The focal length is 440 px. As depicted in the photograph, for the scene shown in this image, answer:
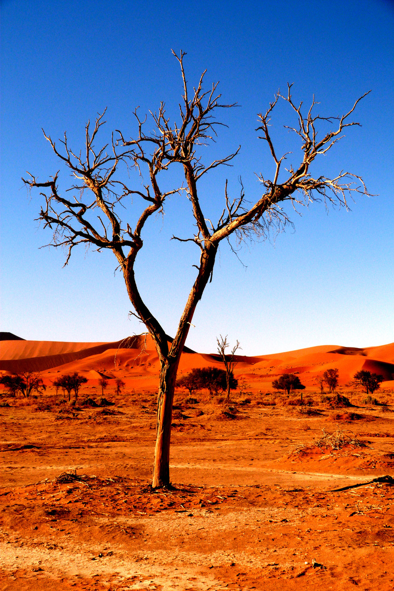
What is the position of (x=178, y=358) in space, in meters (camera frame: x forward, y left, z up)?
(8.56, 0.37, -1.23)

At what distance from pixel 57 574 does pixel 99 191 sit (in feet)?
21.6

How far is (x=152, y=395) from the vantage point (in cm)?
4128

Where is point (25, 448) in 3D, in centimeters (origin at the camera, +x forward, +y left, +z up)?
(1530, 598, -535)

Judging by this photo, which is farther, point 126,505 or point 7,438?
point 7,438

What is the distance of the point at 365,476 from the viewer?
1030 cm

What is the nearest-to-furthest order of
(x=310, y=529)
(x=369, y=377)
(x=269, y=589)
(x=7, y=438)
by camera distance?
(x=269, y=589) → (x=310, y=529) → (x=7, y=438) → (x=369, y=377)

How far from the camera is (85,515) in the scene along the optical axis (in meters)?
6.96

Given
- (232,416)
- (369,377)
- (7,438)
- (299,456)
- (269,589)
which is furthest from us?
(369,377)

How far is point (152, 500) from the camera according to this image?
7.72 metres

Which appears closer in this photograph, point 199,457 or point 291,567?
point 291,567

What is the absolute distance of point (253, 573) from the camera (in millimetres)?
4719

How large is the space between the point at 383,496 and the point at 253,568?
3.68 metres

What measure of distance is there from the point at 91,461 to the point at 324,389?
40403 mm

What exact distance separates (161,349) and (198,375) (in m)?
38.5

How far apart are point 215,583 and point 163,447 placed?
369cm

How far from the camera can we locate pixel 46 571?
4992 millimetres

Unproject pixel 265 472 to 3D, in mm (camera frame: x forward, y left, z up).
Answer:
(11453, -1797, -4633)

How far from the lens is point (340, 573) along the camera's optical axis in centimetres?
446

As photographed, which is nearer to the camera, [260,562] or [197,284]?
[260,562]

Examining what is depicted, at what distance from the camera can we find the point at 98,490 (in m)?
8.38

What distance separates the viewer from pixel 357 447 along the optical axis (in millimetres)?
12727

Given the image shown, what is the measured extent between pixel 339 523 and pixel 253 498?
2.24 meters
